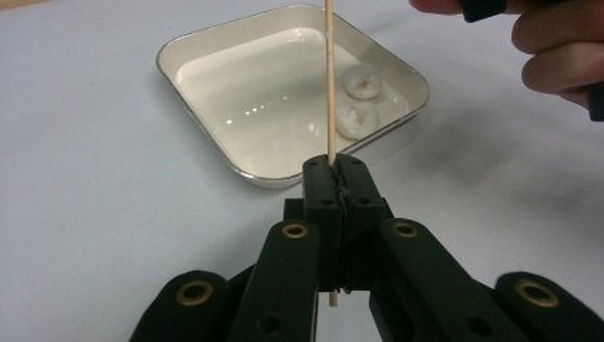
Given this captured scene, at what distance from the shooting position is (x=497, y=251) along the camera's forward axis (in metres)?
0.165

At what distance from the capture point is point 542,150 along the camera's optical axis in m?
0.211

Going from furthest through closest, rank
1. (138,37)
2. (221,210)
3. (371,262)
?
1. (138,37)
2. (221,210)
3. (371,262)

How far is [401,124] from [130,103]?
0.608 feet

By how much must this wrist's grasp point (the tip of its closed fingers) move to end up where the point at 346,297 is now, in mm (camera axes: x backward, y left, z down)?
(-32, -12, 52)

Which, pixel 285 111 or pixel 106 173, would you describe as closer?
pixel 106 173

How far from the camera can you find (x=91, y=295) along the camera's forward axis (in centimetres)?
13.9

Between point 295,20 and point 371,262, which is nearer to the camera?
point 371,262

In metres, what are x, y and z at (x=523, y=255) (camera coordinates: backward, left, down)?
(-0.164, -0.119, 0.045)

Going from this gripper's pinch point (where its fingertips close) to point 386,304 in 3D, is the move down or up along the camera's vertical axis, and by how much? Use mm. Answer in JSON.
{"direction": "down", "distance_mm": 23}

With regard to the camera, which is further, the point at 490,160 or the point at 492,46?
the point at 492,46

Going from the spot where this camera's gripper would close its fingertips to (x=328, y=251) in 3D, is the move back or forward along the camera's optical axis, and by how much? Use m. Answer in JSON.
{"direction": "back", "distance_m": 0.034}

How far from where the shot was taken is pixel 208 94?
218 millimetres

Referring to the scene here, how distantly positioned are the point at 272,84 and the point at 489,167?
15.8 cm

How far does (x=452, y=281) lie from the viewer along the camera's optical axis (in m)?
0.056

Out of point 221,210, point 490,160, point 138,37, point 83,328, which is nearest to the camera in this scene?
point 83,328

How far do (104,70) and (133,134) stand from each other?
0.245 feet

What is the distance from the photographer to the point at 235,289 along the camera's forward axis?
6.2 centimetres

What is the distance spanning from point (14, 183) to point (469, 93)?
0.307 meters

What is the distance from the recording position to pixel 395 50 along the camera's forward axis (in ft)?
0.882

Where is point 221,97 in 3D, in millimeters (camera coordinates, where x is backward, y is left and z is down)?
(-218, 57, -52)

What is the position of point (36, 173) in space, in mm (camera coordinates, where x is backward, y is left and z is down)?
(-175, 151, 1)

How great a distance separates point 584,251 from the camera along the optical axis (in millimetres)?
168

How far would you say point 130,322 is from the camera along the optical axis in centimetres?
13.4

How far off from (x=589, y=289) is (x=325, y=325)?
0.137 meters

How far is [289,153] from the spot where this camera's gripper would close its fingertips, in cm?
8.3
